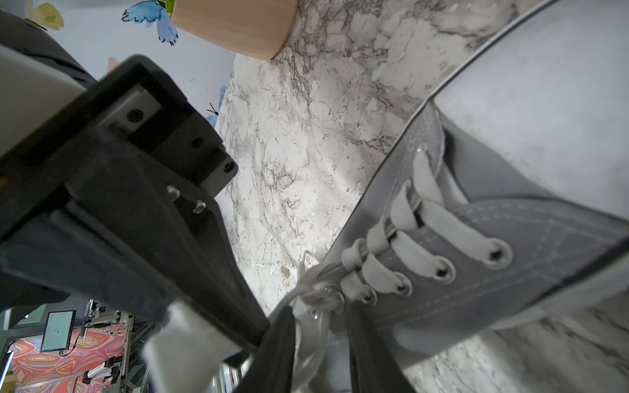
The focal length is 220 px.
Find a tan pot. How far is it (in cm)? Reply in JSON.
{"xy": [250, 26], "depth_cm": 26.5}
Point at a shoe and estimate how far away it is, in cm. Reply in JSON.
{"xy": [483, 238], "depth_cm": 6.8}
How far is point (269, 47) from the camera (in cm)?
29.8
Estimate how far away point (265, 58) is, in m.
0.318
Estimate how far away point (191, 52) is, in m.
0.509
